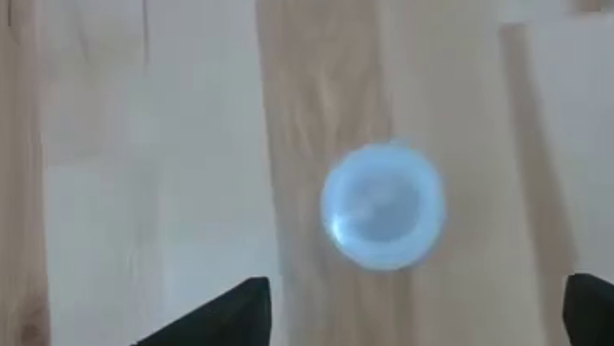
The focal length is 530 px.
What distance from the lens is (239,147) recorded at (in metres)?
0.204

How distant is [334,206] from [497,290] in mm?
82

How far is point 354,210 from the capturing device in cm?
13.3

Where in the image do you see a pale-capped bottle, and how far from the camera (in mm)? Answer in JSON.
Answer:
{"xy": [384, 206], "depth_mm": 132}

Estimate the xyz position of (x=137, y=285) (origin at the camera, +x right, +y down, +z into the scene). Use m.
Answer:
(-0.062, 0.042, 0.201)

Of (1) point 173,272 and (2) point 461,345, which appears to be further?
(1) point 173,272

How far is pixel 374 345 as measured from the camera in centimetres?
18.3

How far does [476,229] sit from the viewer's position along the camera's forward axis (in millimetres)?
184

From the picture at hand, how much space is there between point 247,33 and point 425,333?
0.130m

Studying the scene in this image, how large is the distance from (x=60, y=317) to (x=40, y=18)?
117 mm

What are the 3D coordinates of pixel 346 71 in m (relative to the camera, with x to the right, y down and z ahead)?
(0.015, -0.038, 0.202)

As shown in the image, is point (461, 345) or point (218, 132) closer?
point (461, 345)

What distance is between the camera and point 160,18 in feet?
0.716

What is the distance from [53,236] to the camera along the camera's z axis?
210 millimetres

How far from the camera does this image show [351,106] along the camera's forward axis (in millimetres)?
200

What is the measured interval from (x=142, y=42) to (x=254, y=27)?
44 millimetres

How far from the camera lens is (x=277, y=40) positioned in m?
0.209

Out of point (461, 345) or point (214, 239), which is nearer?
point (461, 345)
